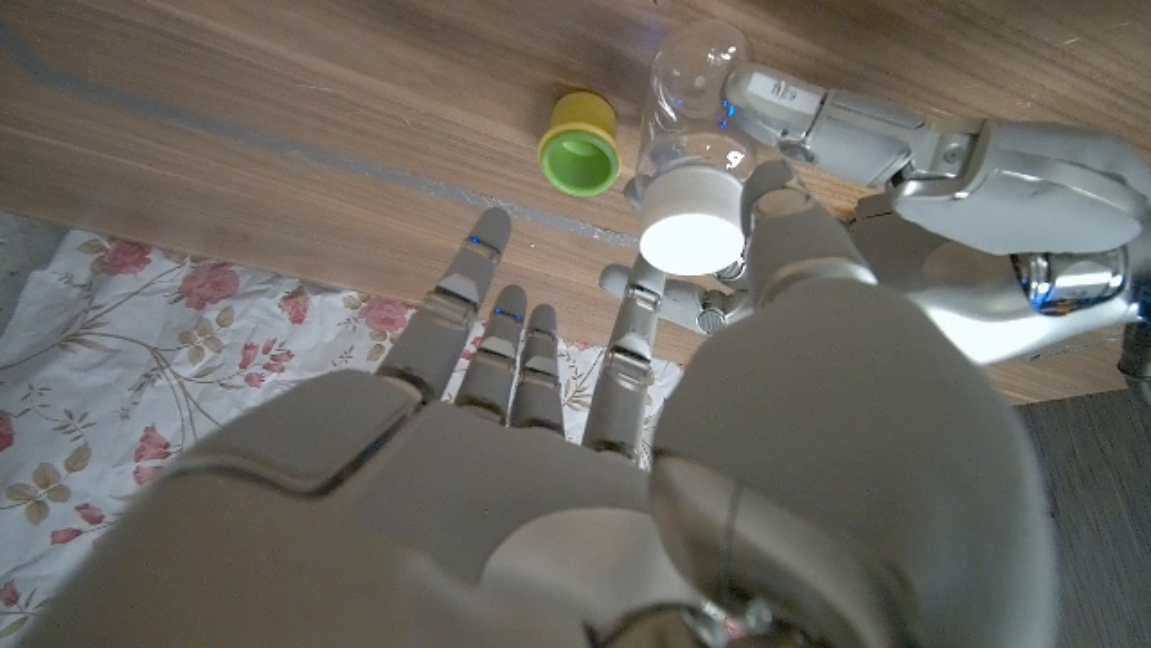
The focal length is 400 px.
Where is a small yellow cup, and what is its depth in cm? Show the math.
Location: (578, 143)
Edges: (540, 144), (615, 144)
Apparent size = 615 - 540 = 75 px
Physical size ≈ 4.6 cm
Distance from the camera = focal length * physical size / apparent size = 400 * 4.6 / 75 = 24.5 cm
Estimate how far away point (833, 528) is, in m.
0.040
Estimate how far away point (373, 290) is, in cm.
53.5
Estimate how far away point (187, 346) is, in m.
0.476
